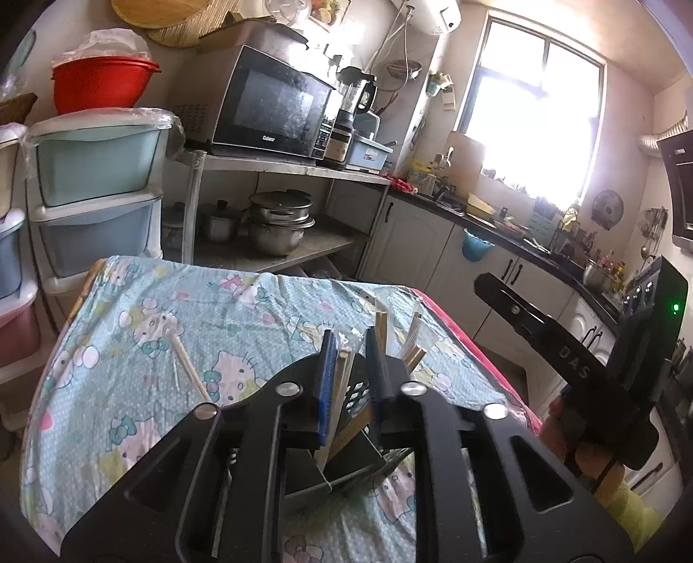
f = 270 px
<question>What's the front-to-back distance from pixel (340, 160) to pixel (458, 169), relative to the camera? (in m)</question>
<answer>Depth-wise, pixel (458, 169) exceeds pixel (340, 160) by 0.71 m.</answer>
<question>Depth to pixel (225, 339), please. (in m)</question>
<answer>Pixel (225, 339) sits 0.36 m from the camera.</answer>
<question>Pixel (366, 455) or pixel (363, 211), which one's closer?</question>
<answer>Out of pixel (363, 211) and pixel (366, 455), closest to the camera is pixel (366, 455).</answer>
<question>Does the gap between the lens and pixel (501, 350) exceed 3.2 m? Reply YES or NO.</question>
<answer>NO.</answer>
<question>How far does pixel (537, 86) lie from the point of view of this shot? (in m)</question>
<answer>Pixel (537, 86) appears at a camera distance of 1.30 m.</answer>
